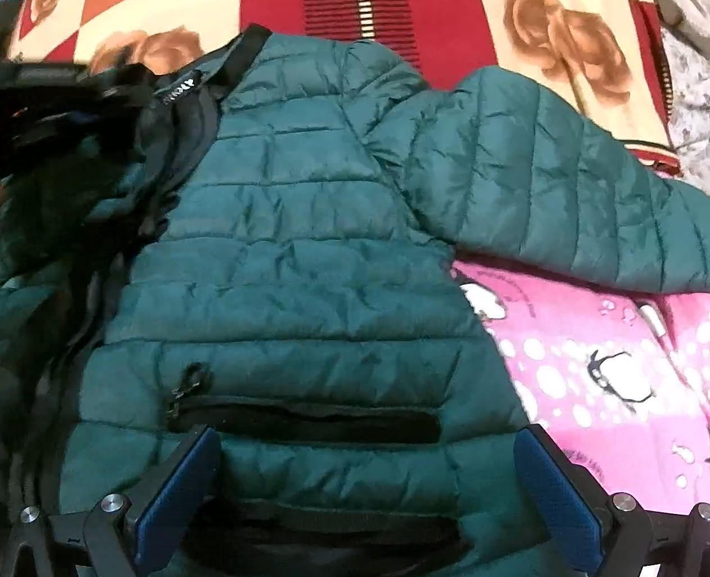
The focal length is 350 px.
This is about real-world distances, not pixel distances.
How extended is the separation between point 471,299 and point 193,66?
0.353m

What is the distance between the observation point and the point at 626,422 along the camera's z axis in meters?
0.142

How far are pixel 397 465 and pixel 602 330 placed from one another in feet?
0.622

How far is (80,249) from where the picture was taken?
0.574 ft

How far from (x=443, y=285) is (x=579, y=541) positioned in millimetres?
152

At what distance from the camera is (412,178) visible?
0.228 m

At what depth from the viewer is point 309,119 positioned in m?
0.261

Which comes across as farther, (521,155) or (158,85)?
(158,85)

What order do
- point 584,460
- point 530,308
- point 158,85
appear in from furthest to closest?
point 158,85 > point 530,308 > point 584,460

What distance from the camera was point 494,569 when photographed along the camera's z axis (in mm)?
77

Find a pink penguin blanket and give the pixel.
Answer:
(669, 378)

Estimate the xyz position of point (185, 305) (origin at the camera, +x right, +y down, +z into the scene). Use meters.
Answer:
(-0.084, 0.007, 0.157)

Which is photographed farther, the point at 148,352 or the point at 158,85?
the point at 158,85

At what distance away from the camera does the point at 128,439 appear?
0.345 feet

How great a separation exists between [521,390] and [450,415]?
6.0cm

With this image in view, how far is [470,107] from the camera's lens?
22.7 centimetres

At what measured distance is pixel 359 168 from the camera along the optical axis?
0.239 metres

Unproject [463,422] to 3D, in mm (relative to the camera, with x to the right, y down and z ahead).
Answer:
(43, 52, 124)

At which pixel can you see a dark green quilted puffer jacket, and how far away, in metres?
[304, 244], 0.211 metres

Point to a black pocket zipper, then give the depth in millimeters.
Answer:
(304, 423), 119 millimeters
